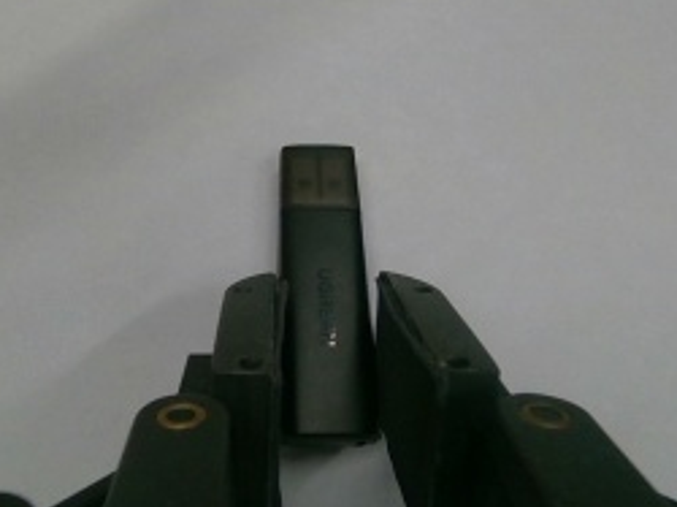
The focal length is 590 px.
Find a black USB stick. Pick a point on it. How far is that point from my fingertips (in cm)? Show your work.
Where the fingertips would meet: pixel (316, 329), depth ≈ 11.4 cm
Black USB stick: pixel (326, 345), depth ≈ 9.2 cm
Forward = object depth − fingertip depth = 9.2 − 11.4 = -2.2 cm
Right of the fingertips ≈ 0.0 cm
Down from the fingertips ≈ 0.1 cm
Distance = √(forward² + right² + down²) = √((-2.2)² + 0.0² + 0.1²) = 2.2 cm
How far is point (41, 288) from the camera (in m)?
0.117
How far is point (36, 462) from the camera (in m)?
0.104
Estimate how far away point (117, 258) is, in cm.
12.0
